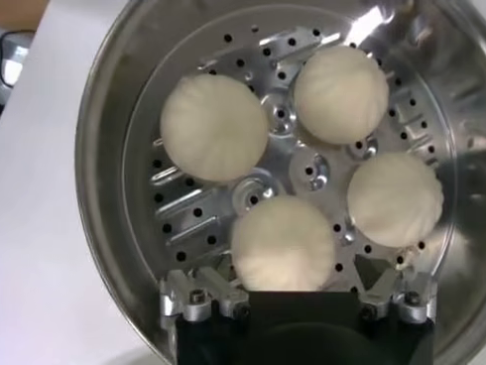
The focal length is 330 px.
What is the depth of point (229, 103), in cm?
21.0
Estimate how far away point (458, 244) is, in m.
0.263
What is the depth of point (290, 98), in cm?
26.4
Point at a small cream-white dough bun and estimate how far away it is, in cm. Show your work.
Location: (213, 121)
Edge pixels: (161, 127), (267, 127)
Span in the image = 267 - 161 = 106 px
True span ~ 7.0 cm
Distance = focal length * true span / span in the image = 330 * 7.0 / 106 = 21.8 cm
